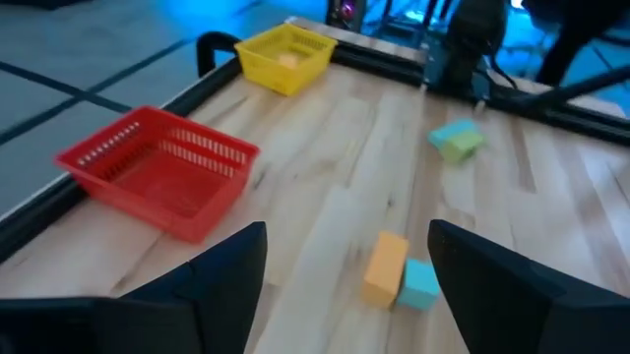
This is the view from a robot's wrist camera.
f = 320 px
<question>Would the surface at <82, 102> be farther from the viewpoint than the surface at <405, 232>? Answer yes or no.</question>
<answer>yes</answer>
<question>I'm trying to tell which is farther from the camera, the surface at <524, 190> or the surface at <39, 228>.</question>
<answer>the surface at <524, 190></answer>
<question>In terms of distance to the camera, which is greater: the surface at <279, 202> or the surface at <238, 107>?</question>
<answer>the surface at <238, 107></answer>
<question>What is the depth value of the surface at <386, 160>? Give it in inches.</question>
<answer>approximately 17.3 inches</answer>
